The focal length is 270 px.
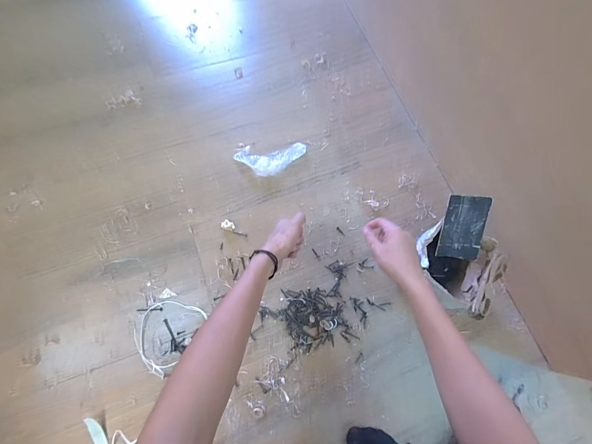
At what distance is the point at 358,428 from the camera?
45.7 centimetres

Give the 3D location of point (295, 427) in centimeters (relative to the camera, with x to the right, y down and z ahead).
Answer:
(0.0, 35.4, 46.6)

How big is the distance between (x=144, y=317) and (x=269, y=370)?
0.829ft

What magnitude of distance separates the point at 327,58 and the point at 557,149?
53.9cm

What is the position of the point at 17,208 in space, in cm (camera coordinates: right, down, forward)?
(-56.8, -2.7, 55.1)

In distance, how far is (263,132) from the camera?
63.6 cm

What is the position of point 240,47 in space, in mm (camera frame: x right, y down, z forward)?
(-145, -458, 711)

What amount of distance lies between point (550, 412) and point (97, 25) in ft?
4.296

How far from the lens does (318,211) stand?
1.910ft

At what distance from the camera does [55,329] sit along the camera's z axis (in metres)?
0.495

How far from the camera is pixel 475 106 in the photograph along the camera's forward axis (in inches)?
18.68

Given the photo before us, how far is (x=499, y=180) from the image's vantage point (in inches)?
19.15

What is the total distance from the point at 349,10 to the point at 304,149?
45.5 cm

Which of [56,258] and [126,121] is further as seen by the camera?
[126,121]

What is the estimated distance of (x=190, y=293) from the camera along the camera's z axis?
0.524 meters

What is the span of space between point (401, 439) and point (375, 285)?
260 mm

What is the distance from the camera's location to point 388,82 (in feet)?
2.252

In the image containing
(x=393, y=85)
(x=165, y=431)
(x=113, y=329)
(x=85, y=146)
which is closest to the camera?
(x=165, y=431)

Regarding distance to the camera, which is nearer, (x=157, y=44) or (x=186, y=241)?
(x=186, y=241)

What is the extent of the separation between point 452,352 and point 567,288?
0.280 metres

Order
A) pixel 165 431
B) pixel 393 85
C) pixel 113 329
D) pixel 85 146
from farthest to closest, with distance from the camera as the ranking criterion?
pixel 393 85
pixel 85 146
pixel 113 329
pixel 165 431

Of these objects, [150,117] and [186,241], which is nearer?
[186,241]

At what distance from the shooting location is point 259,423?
0.465 metres
